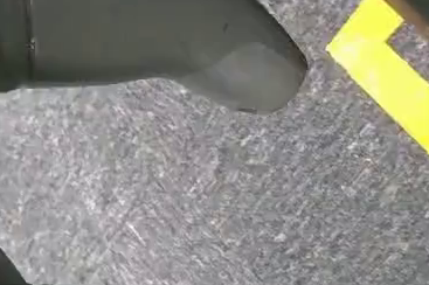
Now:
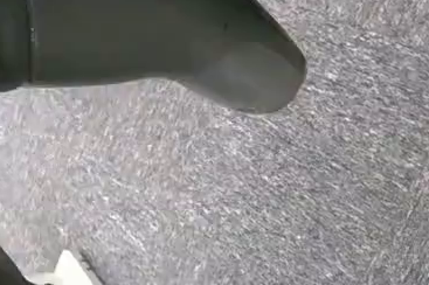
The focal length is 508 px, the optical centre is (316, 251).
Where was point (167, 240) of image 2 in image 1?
out of view
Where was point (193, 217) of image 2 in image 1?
hidden
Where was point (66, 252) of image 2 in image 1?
out of view
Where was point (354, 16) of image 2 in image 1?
out of view
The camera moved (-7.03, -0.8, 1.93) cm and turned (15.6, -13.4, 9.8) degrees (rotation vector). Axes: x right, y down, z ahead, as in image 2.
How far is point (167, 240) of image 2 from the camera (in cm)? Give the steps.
Match in image 1: out of view, so can't triangulate
Depth ~ 92.4 cm
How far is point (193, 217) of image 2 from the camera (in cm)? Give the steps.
Match in image 1: hidden, so can't triangulate
Depth ~ 88.3 cm
